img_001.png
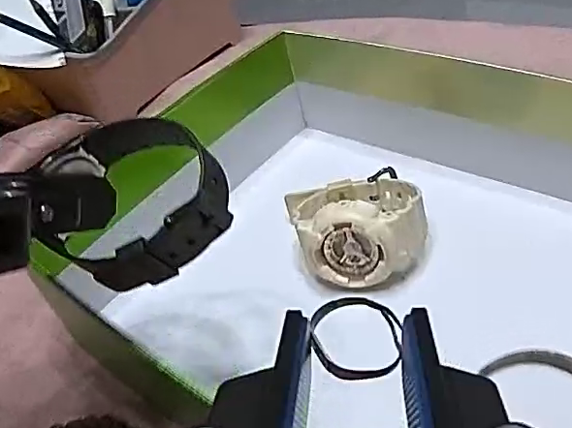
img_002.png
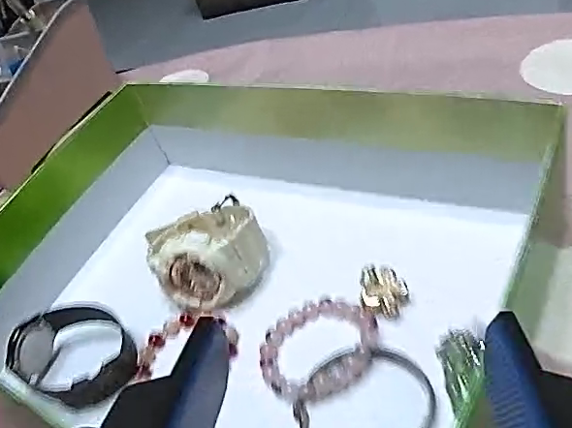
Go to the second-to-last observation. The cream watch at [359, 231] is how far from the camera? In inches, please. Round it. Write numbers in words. Ten inches
